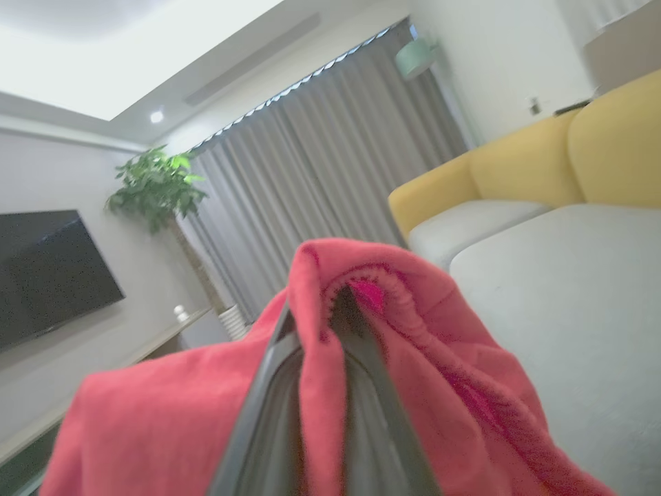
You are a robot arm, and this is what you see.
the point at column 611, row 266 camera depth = 0.73 metres.
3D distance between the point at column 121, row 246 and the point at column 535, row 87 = 3.06 metres.
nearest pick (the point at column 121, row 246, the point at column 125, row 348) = The point at column 125, row 348.
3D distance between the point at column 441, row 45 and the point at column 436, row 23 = 0.17 metres.
